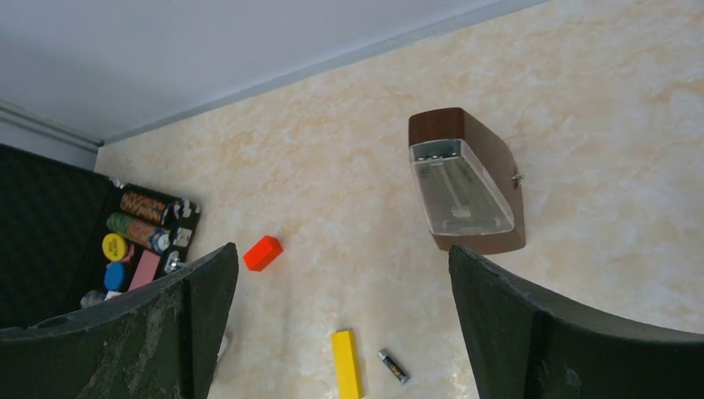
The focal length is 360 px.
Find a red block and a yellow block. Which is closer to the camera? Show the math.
Red block: pixel (267, 249), depth: about 49.8 cm
Yellow block: pixel (343, 337), depth: about 42.9 cm
Comparison: 42.9 < 49.8
Answer: yellow block
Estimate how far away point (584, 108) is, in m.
0.39
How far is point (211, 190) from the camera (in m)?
0.62
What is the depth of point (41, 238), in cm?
62.8
